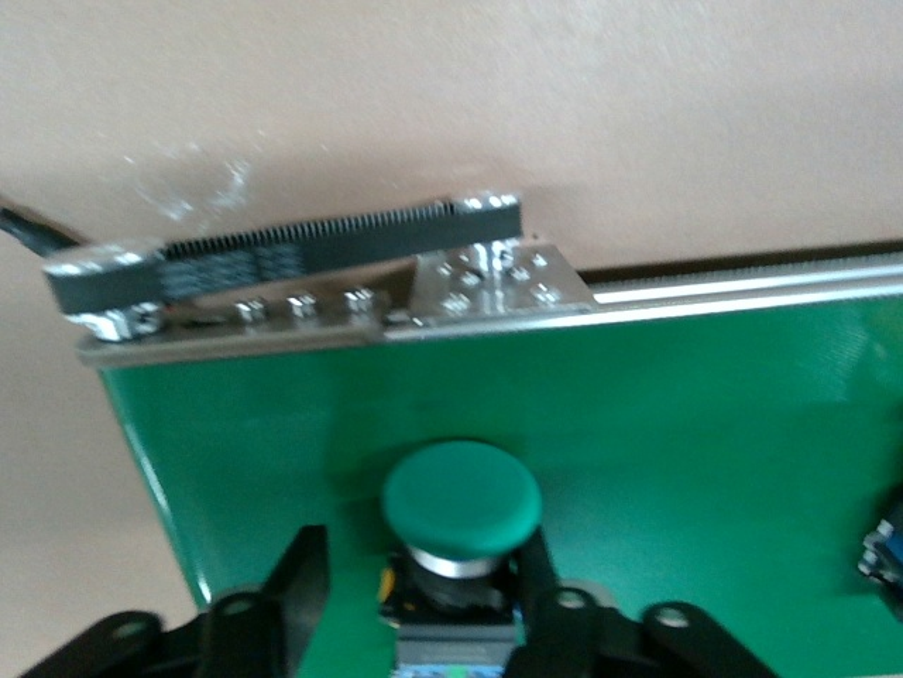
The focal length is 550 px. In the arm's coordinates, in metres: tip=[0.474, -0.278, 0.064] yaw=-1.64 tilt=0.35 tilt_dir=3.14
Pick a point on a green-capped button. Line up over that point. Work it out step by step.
Green-capped button: pixel (462, 497)
Where the gripper would land: (421, 552)
Error right in the image ≈ 0.012 m
Error up in the image ≈ 0.032 m
Image right, in the arm's axes = (cos(yaw), sin(yaw)) = (cos(-1.64), sin(-1.64)) = (-0.069, -0.998)
Image up, in the arm's axes = (-sin(yaw), cos(yaw)) = (0.998, -0.069)
Move = error right · image right + error up · image up = 0.012 · (-0.069, -0.998) + 0.032 · (0.998, -0.069) = (0.031, -0.014) m
New position = tip + move = (0.474, -0.278) + (0.031, -0.014) = (0.505, -0.292) m
Distance to move = √(0.031² + (-0.014)²) = 0.034 m
Already lined up (within 0.02 m)? 0.034 ≥ 0.02, so no
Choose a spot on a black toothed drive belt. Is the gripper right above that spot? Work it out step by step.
Black toothed drive belt: pixel (282, 254)
Where the gripper would land: (421, 552)
Error right in the image ≈ -0.033 m
Error up in the image ≈ 0.087 m
Image right, in the arm's axes = (cos(yaw), sin(yaw)) = (cos(-1.64), sin(-1.64)) = (-0.069, -0.998)
Image up, in the arm's axes = (-sin(yaw), cos(yaw)) = (0.998, -0.069)
Move = error right · image right + error up · image up = -0.033 · (-0.069, -0.998) + 0.087 · (0.998, -0.069) = (0.089, 0.027) m
New position = tip + move = (0.474, -0.278) + (0.089, 0.027) = (0.563, -0.251) m
Distance to move = √(0.089² + 0.027²) = 0.093 m
Lined up (within 0.02 m)? 0.093 ≥ 0.02, so no
